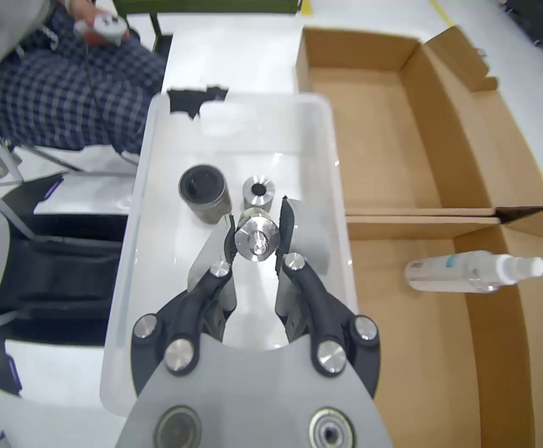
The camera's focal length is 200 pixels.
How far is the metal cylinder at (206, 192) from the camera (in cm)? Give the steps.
Physical size ≈ 4.7 cm
Endpoints: (189, 206), (224, 179)
Size in pixels = √((224 − 189)² + (206 − 179)²) = 44 px
Distance from the camera = focal length × physical size / size in pixels = 200 × 4.7 / 44 = 21.4 cm
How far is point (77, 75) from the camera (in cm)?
38.0
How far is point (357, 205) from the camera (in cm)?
28.8
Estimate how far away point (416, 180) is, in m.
0.303
